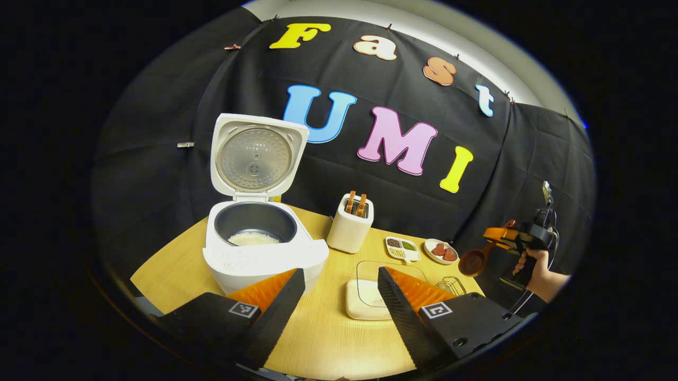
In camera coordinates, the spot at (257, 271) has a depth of 204 millimetres.
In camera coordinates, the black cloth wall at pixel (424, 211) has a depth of 839 millimetres.
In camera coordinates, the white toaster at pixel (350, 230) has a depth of 520 millimetres.
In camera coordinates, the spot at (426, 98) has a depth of 625 millimetres.
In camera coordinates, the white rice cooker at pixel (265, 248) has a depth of 242 millimetres.
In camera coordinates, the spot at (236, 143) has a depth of 328 millimetres.
